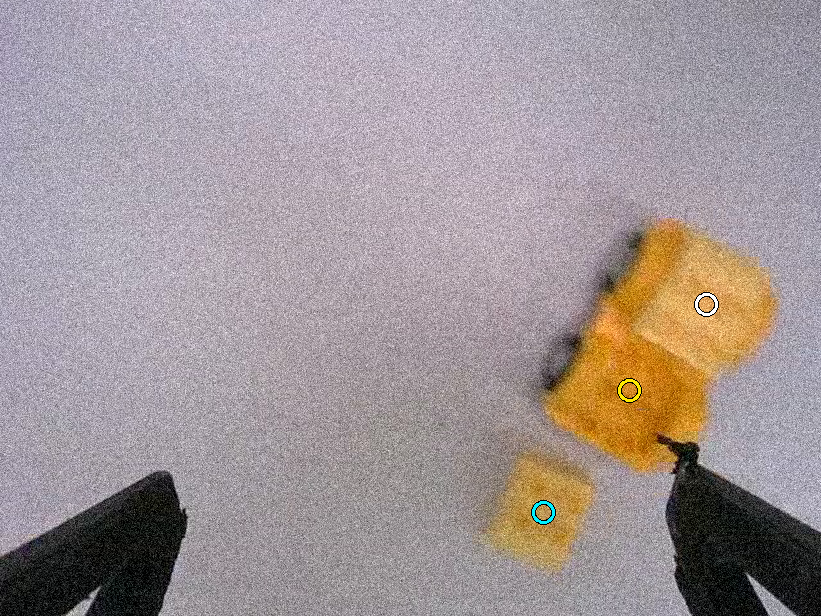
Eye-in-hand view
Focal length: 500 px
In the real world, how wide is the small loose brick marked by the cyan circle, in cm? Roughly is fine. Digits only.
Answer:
3
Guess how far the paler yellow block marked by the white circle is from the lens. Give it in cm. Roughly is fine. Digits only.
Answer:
18
